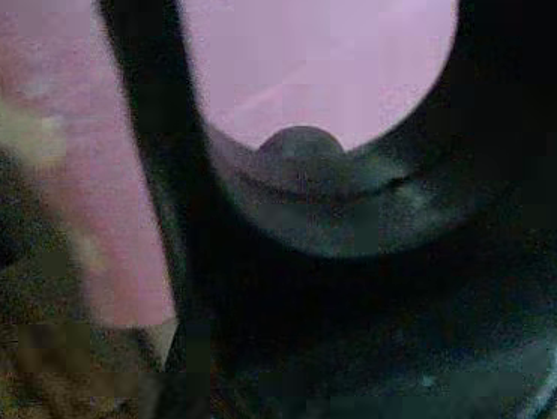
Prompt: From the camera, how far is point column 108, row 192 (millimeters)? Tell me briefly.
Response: Roughly 383mm from the viewpoint.

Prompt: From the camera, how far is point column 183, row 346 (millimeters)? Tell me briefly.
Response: Roughly 71mm from the viewpoint.

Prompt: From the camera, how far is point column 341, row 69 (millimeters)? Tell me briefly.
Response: Roughly 488mm from the viewpoint.

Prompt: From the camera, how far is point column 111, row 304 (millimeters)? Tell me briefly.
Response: Roughly 437mm from the viewpoint.

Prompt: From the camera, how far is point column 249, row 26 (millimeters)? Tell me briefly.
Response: Roughly 406mm from the viewpoint.

